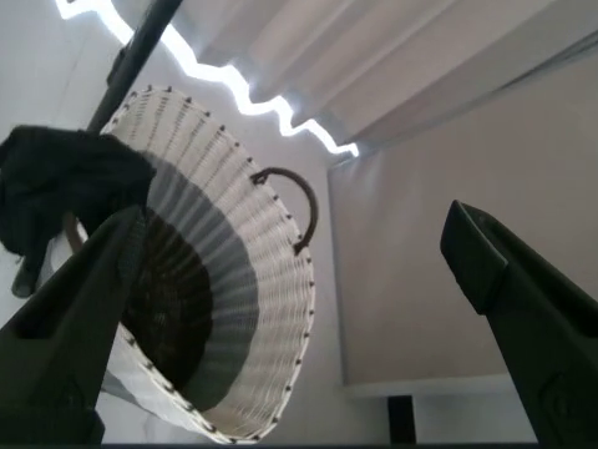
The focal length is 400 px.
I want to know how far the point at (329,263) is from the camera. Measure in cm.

147.7

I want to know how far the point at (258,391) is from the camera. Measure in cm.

61.3

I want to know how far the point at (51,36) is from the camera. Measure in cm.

97.3

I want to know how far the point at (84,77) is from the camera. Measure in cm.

100.7

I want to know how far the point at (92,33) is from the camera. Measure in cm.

106.0

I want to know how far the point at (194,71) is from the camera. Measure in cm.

126.2

